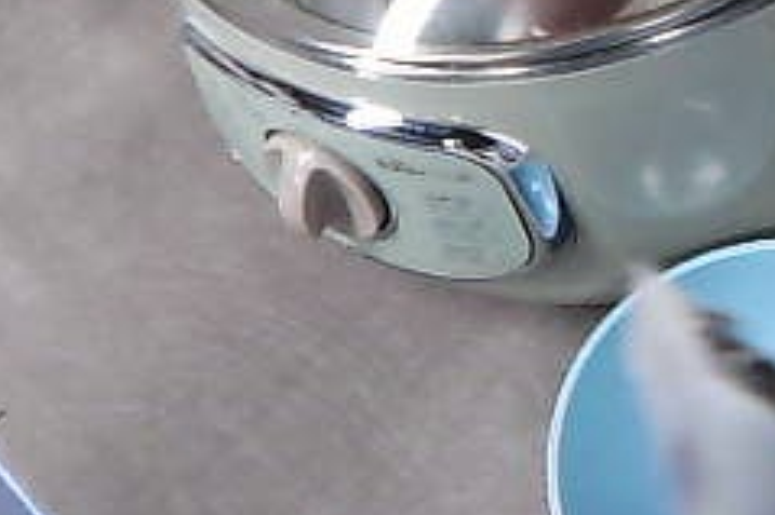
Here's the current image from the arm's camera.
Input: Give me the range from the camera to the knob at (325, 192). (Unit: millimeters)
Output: I'd estimate 385 millimeters.
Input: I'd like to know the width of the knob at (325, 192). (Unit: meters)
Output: I'd put it at 0.033 meters.
